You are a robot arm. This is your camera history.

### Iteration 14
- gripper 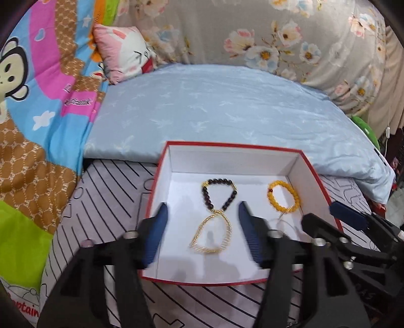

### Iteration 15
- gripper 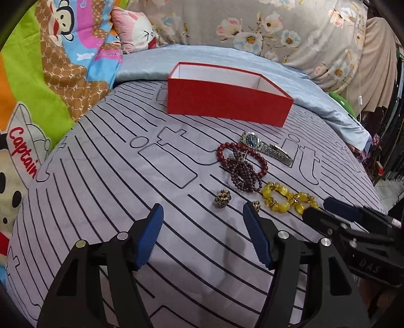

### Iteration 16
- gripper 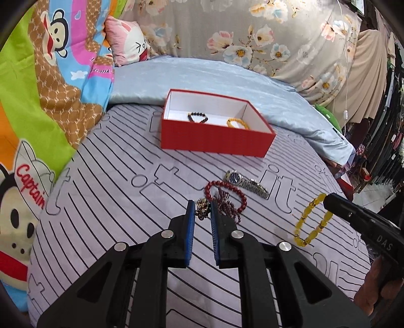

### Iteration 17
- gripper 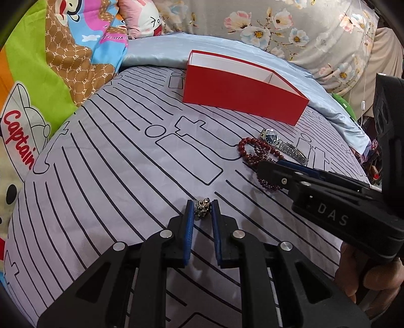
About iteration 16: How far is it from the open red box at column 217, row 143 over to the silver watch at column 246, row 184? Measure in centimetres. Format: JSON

{"estimate_cm": 9.5}

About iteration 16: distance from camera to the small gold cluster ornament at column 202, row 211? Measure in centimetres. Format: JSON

{"estimate_cm": 12.2}

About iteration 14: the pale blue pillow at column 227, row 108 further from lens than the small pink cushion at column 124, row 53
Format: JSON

{"estimate": false}

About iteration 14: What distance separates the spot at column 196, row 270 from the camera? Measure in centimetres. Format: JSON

{"estimate_cm": 15.4}

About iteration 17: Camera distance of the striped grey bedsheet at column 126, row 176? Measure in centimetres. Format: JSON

{"estimate_cm": 13.4}

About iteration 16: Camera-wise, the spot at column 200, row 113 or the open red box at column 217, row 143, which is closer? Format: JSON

{"estimate": "open red box at column 217, row 143"}

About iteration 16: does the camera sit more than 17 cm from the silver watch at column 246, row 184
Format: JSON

{"estimate": true}

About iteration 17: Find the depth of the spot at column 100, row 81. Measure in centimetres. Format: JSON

{"estimate_cm": 27.0}

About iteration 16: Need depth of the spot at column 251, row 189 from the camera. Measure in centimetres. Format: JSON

{"estimate_cm": 26.0}

